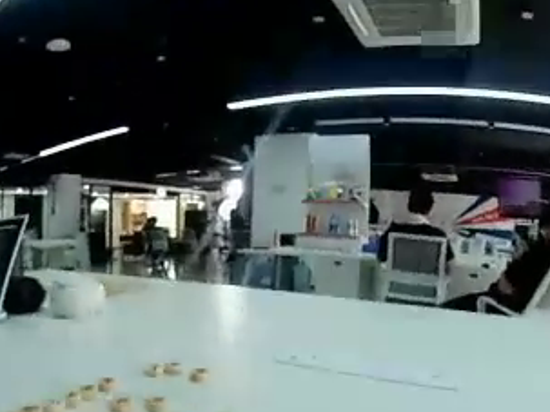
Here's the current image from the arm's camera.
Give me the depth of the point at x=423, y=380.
489 millimetres, roughly.
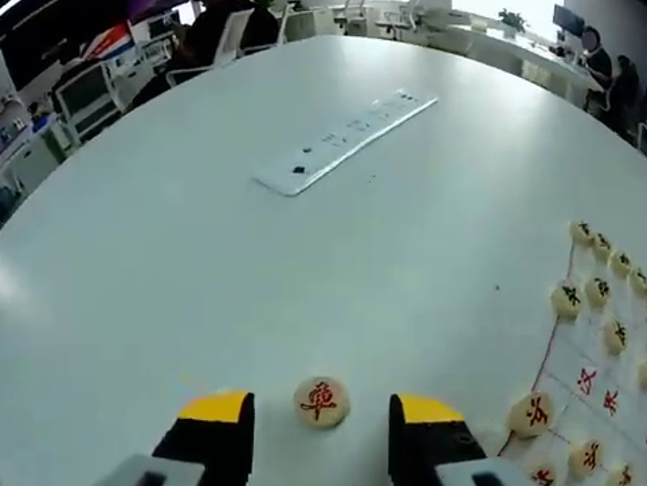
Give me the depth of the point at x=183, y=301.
181 millimetres, roughly.
